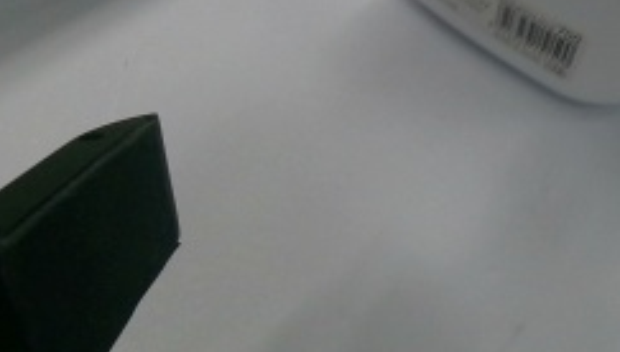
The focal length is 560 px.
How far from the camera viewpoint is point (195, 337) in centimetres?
14.1

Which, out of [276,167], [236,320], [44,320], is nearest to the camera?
[44,320]

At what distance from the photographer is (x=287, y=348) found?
0.137 metres

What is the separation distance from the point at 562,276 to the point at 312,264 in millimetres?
65

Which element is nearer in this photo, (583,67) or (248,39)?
(583,67)

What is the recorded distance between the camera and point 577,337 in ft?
0.419

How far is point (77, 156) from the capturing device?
0.083 m

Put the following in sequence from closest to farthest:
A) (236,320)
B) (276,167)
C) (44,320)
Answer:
(44,320) < (236,320) < (276,167)

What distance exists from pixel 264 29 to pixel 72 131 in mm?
68

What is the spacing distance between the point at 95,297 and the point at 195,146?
9.5cm

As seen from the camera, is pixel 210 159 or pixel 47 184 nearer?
pixel 47 184

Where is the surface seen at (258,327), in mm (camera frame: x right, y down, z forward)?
(-12, 37, 140)

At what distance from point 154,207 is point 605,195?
119 millimetres

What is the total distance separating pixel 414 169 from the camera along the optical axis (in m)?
0.158

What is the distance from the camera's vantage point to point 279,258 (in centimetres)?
14.9

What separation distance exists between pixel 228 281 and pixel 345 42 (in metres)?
0.089

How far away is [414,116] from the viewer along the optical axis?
16.7 centimetres

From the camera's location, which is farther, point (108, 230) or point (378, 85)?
point (378, 85)

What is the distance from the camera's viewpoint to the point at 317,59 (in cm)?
18.4

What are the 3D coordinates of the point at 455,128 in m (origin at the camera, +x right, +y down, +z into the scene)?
(0.044, -0.014, 0.163)

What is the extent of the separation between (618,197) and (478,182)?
0.040 metres

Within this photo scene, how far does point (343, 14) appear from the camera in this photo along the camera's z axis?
19.4 cm

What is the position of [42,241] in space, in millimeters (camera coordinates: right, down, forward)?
(-31, 7, 70)
